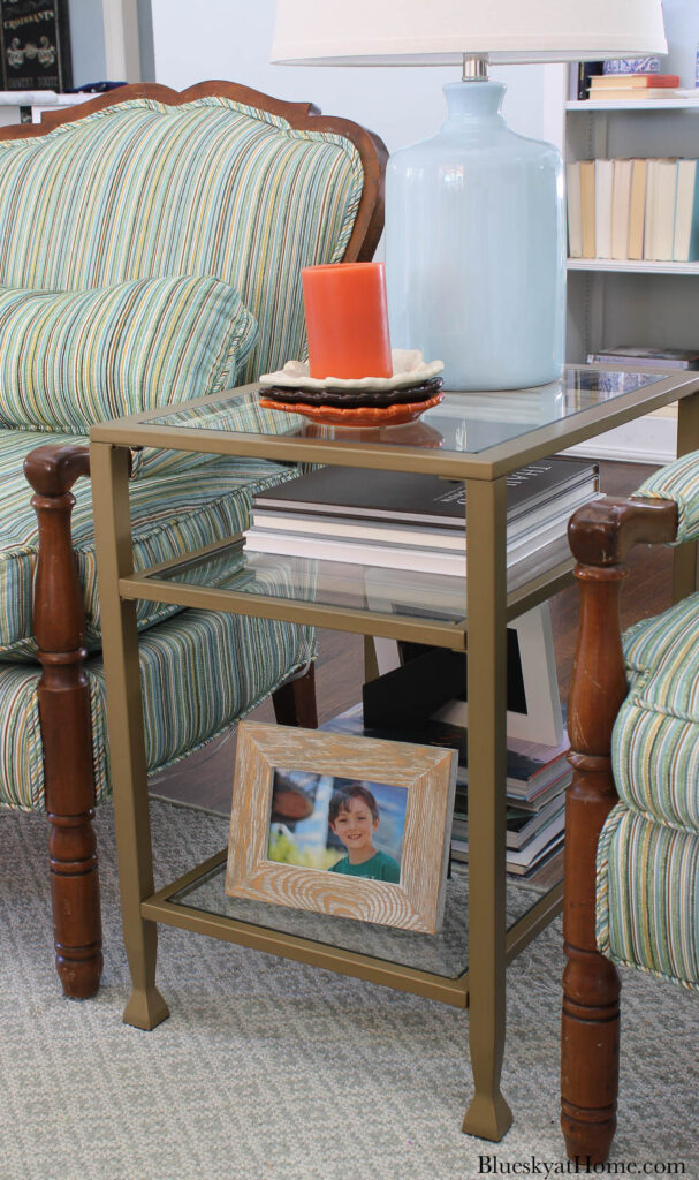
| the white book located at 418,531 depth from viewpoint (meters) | 1.9 |
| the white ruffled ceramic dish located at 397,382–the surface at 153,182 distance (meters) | 0.7 |
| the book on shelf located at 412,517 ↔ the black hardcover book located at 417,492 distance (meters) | 0.1 |
